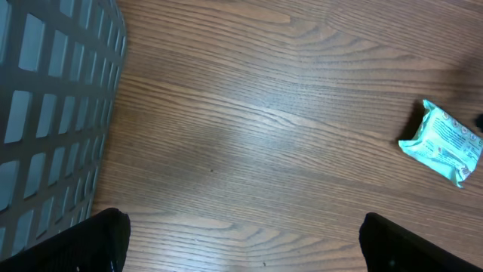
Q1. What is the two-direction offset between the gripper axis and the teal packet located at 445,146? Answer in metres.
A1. right 0.278 metres, then down 0.085 metres

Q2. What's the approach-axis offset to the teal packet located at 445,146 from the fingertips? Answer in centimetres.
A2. 22.3 centimetres

